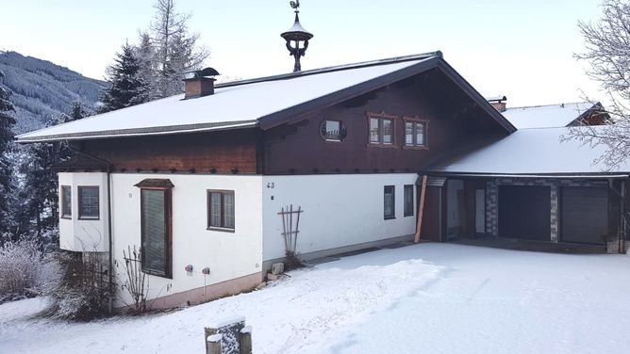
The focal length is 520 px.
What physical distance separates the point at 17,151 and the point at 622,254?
1138 inches

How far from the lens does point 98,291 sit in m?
15.4

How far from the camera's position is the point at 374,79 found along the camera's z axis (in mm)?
13352

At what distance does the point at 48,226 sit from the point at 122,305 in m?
16.6

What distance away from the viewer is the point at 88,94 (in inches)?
2618

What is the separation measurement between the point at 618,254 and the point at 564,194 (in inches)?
123

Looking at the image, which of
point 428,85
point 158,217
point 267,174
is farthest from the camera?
point 428,85

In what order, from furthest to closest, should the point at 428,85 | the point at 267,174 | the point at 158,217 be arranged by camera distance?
1. the point at 428,85
2. the point at 158,217
3. the point at 267,174

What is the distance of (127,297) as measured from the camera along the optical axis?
15.8 metres

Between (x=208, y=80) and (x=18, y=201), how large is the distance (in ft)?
59.3

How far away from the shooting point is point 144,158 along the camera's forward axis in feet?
48.0

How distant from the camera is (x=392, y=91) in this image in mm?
15727

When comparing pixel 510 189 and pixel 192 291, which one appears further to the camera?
pixel 510 189

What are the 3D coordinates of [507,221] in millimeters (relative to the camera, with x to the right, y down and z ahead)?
(6695, 1555, 18000)

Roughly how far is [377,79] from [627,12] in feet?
21.3

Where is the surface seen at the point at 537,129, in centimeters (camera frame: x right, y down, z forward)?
(829, -178, 1934)

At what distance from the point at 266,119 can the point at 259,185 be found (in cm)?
186

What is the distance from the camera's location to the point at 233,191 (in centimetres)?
1237

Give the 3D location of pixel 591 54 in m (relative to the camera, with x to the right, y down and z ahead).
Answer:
(7.05, -3.13, 13.20)

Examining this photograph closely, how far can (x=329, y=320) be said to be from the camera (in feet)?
24.9

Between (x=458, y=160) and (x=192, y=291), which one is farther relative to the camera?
(x=458, y=160)

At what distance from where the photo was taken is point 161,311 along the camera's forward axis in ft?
45.3
